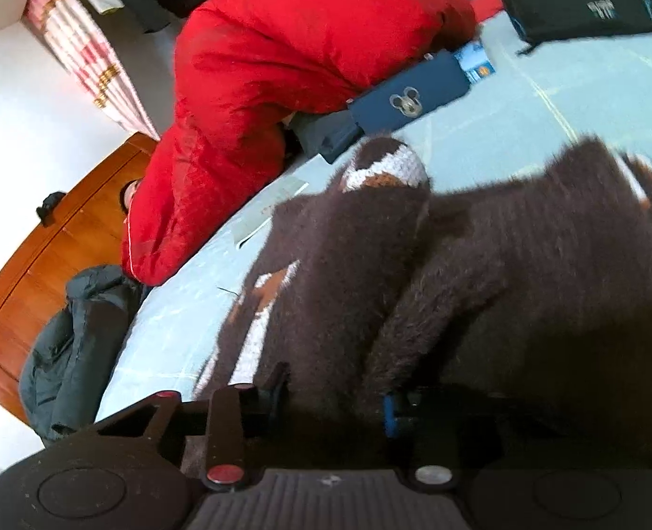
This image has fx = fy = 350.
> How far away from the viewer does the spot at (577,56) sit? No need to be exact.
About 32 centimetres.
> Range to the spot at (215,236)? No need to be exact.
About 88 centimetres.
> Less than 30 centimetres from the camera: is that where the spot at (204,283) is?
No.
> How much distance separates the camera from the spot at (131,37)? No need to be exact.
About 154 centimetres.
